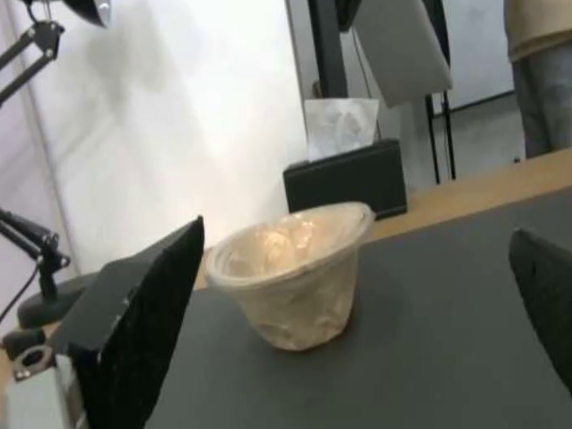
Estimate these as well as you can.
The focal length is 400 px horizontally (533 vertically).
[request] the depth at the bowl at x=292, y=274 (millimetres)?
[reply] ~263 millimetres
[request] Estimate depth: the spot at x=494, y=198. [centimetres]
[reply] ~57.2 centimetres
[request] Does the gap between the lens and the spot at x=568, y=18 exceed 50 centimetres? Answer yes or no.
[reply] yes
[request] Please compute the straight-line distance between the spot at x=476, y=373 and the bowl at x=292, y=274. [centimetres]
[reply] ~12.9 centimetres
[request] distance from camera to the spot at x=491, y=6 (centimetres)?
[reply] ~256.6 centimetres
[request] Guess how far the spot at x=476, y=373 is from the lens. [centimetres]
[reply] ~24.1 centimetres
